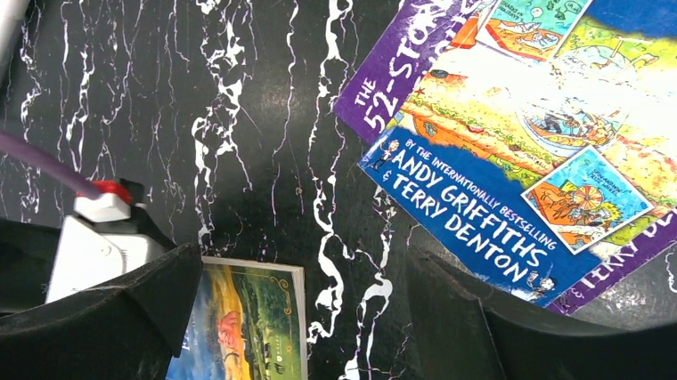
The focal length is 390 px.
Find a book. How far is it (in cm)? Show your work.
Location: (503, 112)
Edges: (477, 35), (665, 214)
Size in the image = √((665 - 477)² + (214 - 35)²) = 260 px
Real size ≈ 12.1 cm
Depth = focal length × real size / size in the image = 390 × 12.1 / 260 = 18.1 cm
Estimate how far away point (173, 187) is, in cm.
38.9
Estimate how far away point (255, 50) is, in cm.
32.6
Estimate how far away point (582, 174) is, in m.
0.182
